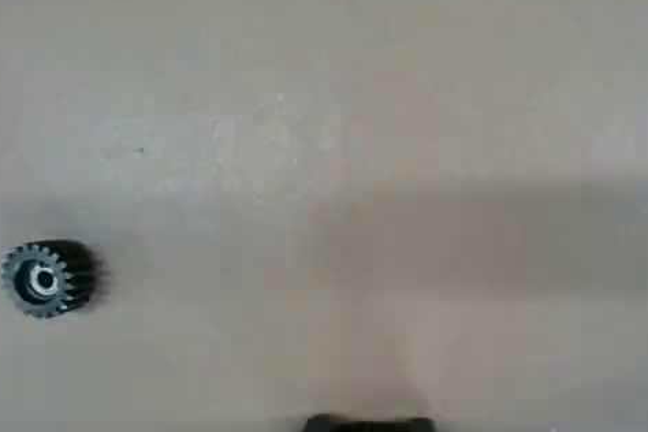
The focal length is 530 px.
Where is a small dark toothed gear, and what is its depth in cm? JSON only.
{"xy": [47, 275], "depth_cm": 15.1}
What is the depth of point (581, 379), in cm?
15.2
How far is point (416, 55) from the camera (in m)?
0.141
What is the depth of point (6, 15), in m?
0.146
